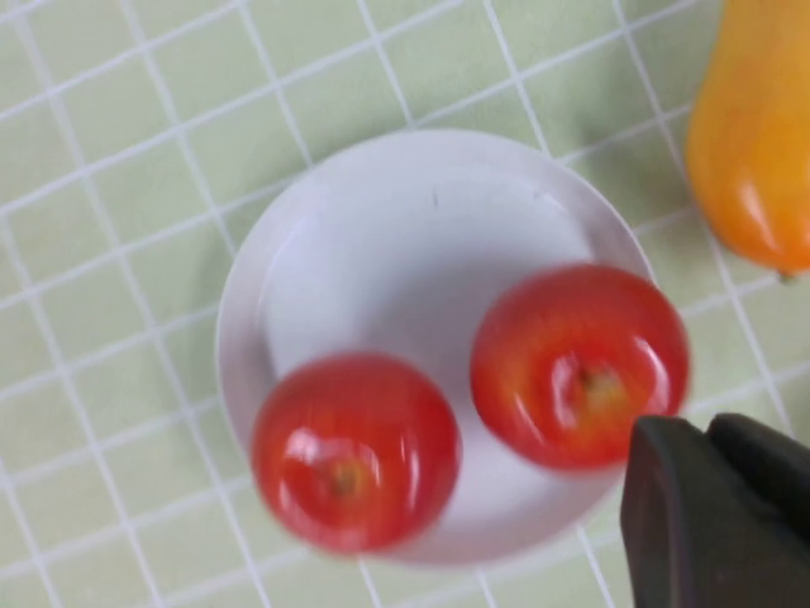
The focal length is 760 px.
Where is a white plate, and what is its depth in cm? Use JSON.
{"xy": [406, 241], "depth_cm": 33.8}
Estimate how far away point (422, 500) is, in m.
0.276
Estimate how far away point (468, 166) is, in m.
0.323
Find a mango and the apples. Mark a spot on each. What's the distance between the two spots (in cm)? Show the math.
Mango: pixel (754, 139), depth ≈ 26.7 cm
Apples: pixel (356, 449), depth ≈ 26.9 cm
Gap in the image plane ≈ 17.6 cm
Depth gap = 26.9 − 26.7 = 0.2 cm
Total distance = √(gap in the image plane² + depth gap²) = √(17.6² + 0.2²) = 17.6 cm
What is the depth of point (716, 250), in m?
0.321
